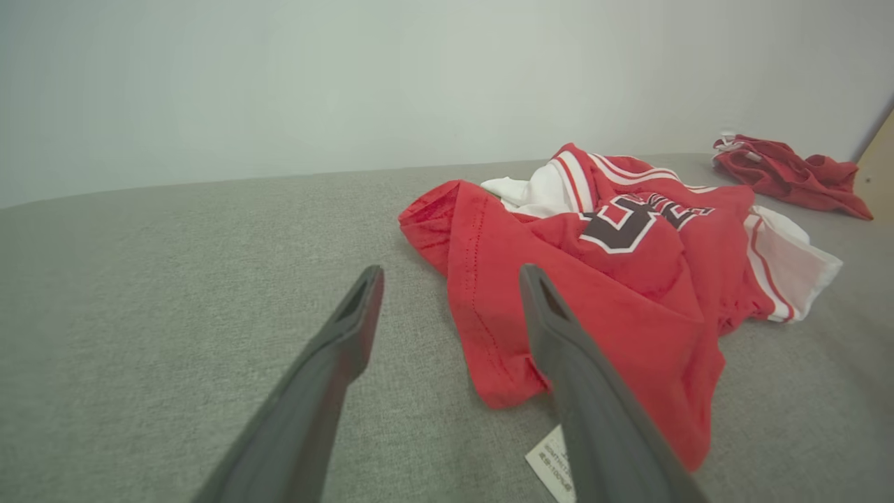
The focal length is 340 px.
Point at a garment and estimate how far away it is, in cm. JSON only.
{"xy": [811, 182], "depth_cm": 35.5}
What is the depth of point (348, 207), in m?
0.302
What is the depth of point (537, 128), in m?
0.609
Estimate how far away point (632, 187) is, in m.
0.291
